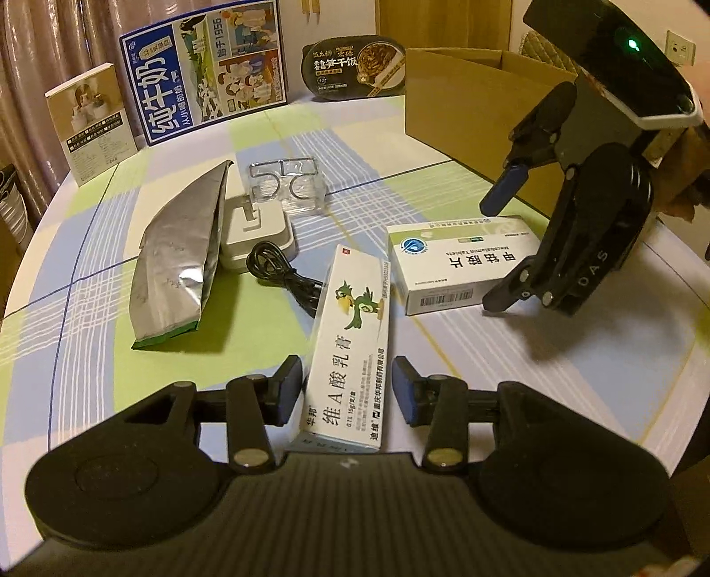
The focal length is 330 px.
Between the open cardboard box at x=466, y=101 and point x=234, y=264, the one that lies farther from the camera is the open cardboard box at x=466, y=101.
From the lens, the beige box at x=91, y=120 is about 376 mm away.
The distance separating the white charger plug at x=257, y=235 and the milk carton at x=203, y=67 is roughly 427 mm.
Along the camera's viewing axis, the green bird at x=364, y=306 is 183 mm out.
